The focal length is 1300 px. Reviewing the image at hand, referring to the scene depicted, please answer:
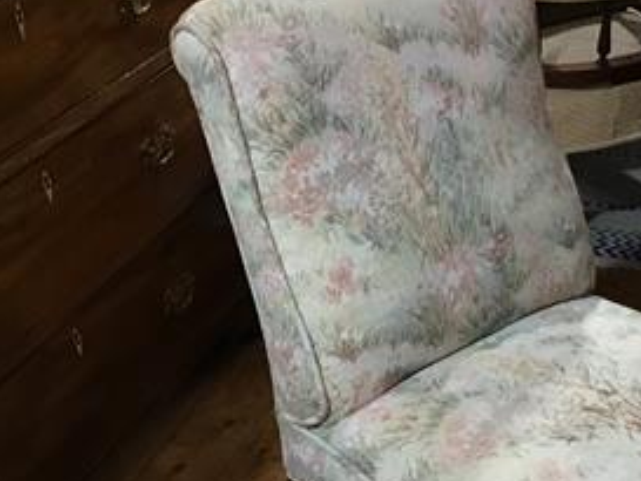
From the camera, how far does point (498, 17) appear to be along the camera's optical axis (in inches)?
62.1

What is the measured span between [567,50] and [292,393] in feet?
4.07

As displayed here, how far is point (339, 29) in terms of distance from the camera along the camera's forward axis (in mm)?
1470

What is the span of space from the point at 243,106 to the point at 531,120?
0.40m

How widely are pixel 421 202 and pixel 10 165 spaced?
487 millimetres

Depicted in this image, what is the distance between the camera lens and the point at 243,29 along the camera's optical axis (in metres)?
1.42

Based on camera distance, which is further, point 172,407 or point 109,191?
point 172,407

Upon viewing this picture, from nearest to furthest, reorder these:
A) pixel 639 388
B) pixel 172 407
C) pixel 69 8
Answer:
pixel 639 388 → pixel 69 8 → pixel 172 407

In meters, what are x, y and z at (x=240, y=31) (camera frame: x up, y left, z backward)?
(0.22, 0.08, -1.42)

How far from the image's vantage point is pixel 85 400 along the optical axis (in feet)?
6.00

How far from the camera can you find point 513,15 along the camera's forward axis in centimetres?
159

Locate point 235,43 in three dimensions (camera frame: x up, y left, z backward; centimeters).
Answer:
(21, 9, -141)

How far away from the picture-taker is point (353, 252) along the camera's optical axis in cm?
145

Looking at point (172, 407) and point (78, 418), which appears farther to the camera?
point (172, 407)

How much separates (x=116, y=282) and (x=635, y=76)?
111 cm

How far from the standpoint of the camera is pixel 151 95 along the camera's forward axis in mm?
1898

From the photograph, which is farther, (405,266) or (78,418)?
(78,418)

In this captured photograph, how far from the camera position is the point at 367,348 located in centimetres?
145

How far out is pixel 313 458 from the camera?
1524 mm

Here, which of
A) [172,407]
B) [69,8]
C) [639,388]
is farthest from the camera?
[172,407]

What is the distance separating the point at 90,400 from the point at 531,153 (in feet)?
2.31

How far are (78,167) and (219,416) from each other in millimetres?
618

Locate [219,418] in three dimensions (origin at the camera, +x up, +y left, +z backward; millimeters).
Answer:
(-299, 168, -2197)
